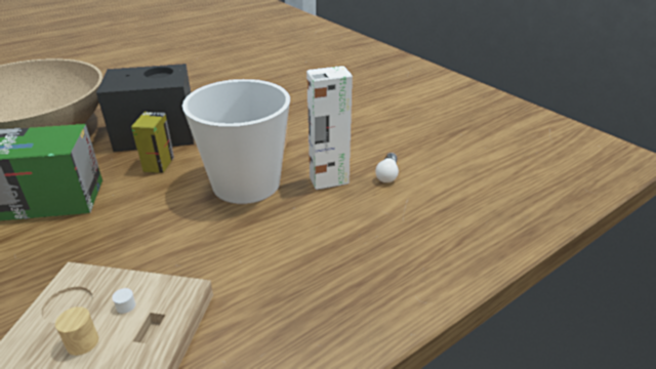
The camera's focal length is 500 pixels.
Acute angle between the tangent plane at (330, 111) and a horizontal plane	90°
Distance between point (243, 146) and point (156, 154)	4.6 inches
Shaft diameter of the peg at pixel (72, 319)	0.7 inches
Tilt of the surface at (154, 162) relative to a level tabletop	90°
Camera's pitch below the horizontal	35°
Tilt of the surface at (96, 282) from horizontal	0°
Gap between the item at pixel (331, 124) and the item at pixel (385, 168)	1.0 inches
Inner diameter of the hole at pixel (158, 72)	1.2 inches
